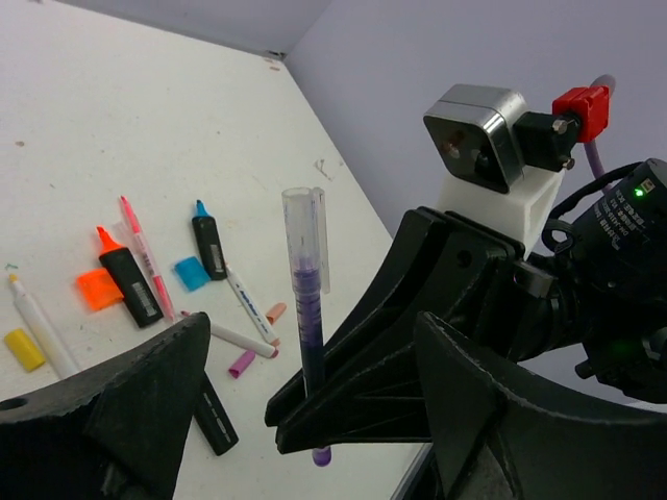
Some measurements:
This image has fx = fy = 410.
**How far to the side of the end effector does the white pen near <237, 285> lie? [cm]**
Around 10.5 centimeters to the left.

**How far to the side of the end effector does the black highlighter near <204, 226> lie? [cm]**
Around 13.9 centimeters to the left.

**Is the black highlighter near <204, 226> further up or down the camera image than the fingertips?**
In the camera image, the black highlighter near <204, 226> appears further up.

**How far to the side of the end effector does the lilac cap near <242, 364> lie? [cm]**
Around 8.8 centimeters to the left.

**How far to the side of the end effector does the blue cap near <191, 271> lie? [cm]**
Around 14.1 centimeters to the left.

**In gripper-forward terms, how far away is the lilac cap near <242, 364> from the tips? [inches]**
Something like 4.2 inches.

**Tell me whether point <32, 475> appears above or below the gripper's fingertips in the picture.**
In the picture, point <32, 475> is below the gripper's fingertips.

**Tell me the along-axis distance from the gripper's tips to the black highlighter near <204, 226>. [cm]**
Looks like 24.0 centimeters.

